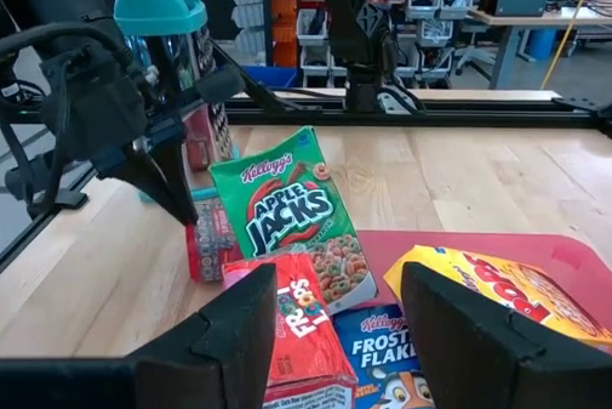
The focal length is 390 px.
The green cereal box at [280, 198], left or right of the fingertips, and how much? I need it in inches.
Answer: 0.9 to the left
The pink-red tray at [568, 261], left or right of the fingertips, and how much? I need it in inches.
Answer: 7.2 to the right
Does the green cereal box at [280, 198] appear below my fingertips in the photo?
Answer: no
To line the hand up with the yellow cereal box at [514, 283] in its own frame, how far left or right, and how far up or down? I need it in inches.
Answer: 4.9 to the right, then 2.9 down
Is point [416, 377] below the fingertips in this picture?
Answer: yes
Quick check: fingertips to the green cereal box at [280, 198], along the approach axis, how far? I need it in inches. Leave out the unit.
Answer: 5.7
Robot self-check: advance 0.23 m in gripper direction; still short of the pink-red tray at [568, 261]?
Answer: no
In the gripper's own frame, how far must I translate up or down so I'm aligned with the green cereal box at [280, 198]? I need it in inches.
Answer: 1.0 down
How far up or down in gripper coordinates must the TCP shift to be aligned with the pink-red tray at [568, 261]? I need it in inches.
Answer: 3.0 down
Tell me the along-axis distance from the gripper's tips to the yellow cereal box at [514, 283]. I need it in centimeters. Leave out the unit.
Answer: 12.0
